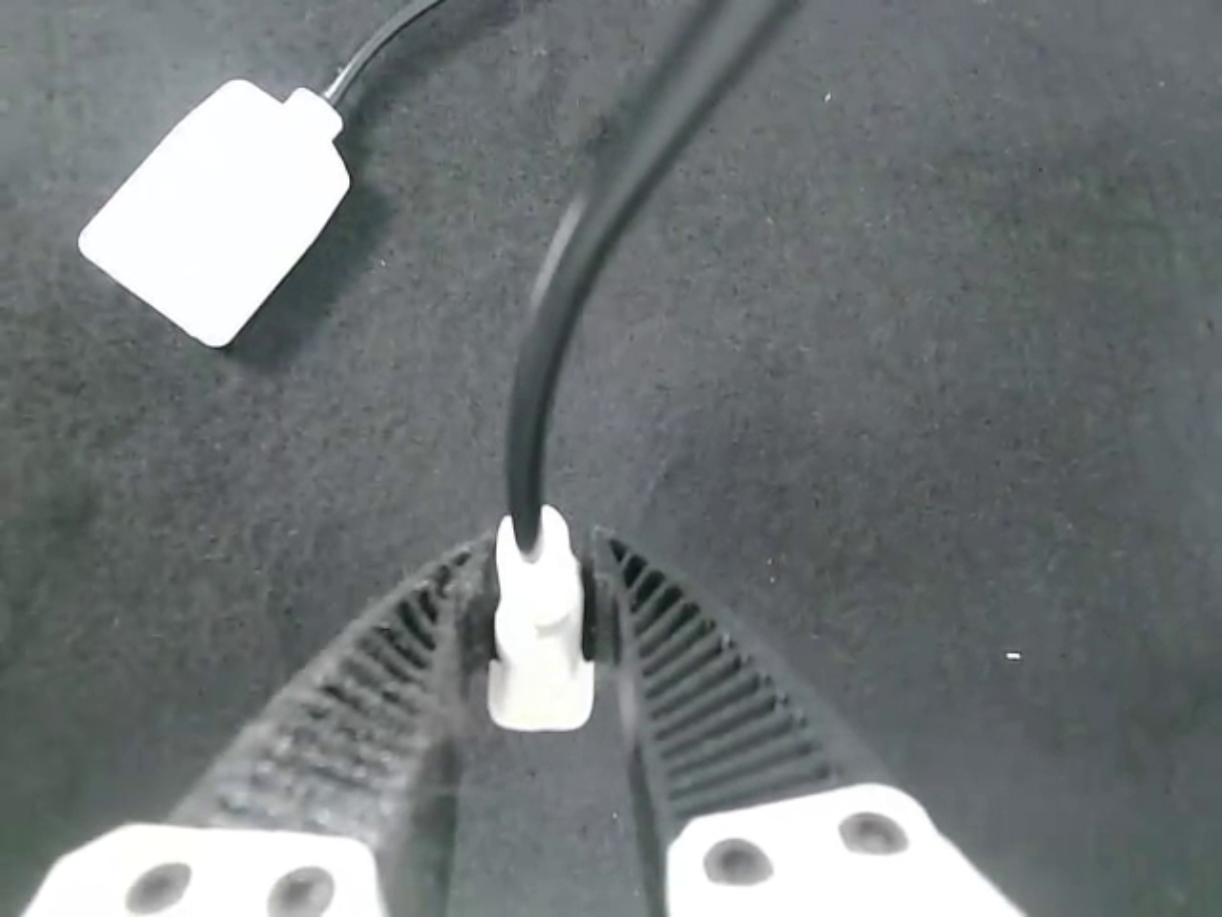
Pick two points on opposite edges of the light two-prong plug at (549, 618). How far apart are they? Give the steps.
Real size ~ 1.2 cm
Edges: (495, 618), (581, 618)
Apparent size = 581 - 495 = 86 px
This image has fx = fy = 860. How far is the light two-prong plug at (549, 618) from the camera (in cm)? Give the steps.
Distance from the camera = focal length * real size / apparent size = 860 * 1.2 / 86 = 12.0 cm
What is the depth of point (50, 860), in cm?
17.0
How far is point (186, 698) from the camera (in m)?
0.175
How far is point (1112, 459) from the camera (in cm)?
18.3
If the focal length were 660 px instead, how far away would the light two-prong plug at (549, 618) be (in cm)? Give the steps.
Distance from the camera = focal length * real size / apparent size = 660 * 1.2 / 86 = 9.2 cm
